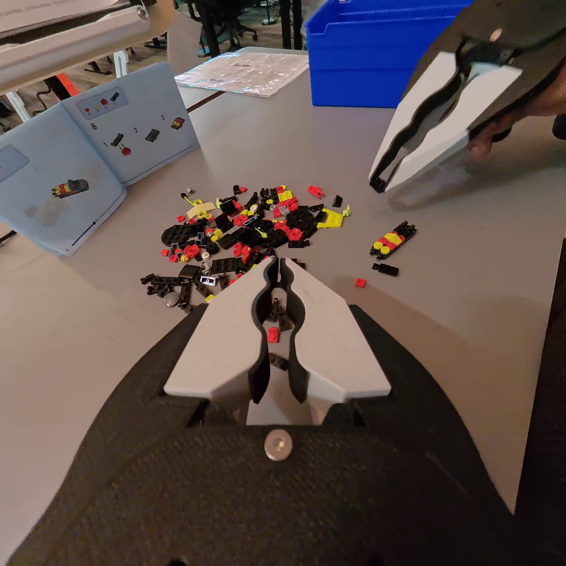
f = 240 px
camera range to the surface at [245, 506]: 4.2 centimetres.
the surface at [418, 200]–the surface at [513, 285] distance: 12.4 centimetres.
the surface at [323, 222] to the surface at [245, 506] straight line: 24.9 centimetres.
the surface at [323, 222] camera range: 26.2 centimetres.
